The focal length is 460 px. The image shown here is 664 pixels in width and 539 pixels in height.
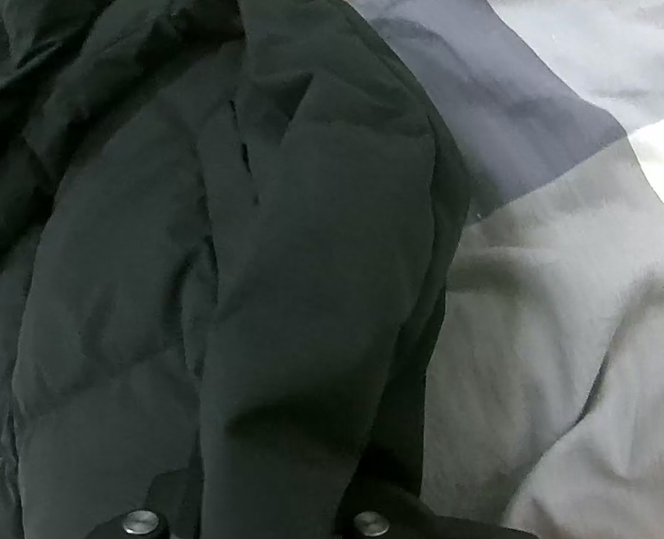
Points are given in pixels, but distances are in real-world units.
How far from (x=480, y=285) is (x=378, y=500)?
8.1cm

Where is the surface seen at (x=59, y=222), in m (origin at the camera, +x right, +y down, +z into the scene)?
(-0.165, -0.033, 0.247)

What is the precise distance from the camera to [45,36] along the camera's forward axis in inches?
8.96

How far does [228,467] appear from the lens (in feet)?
0.257

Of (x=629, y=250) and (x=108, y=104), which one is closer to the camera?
(x=629, y=250)

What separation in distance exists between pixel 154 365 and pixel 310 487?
10.1 centimetres

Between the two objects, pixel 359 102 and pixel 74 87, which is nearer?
pixel 359 102

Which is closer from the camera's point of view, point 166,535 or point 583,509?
point 166,535

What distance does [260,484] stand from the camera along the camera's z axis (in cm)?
7.6

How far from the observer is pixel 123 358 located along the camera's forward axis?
0.168m

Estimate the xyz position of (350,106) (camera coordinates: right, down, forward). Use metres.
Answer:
(0.006, -0.046, 0.125)

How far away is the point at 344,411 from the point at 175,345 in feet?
0.289

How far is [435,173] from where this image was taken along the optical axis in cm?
12.1

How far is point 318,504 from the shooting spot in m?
0.078

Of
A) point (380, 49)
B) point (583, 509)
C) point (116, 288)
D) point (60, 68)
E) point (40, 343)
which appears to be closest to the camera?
point (583, 509)

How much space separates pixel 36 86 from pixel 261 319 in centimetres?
27.4

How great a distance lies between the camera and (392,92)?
125 millimetres

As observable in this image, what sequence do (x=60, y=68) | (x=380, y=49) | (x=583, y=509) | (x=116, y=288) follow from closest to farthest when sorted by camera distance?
(x=583, y=509) → (x=380, y=49) → (x=116, y=288) → (x=60, y=68)

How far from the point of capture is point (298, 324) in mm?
94

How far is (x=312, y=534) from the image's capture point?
72 mm

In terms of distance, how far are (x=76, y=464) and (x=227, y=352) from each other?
4.93 inches

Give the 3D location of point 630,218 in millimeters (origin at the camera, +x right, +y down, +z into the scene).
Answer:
(93, -18, 120)

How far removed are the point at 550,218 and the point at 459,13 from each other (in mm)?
97
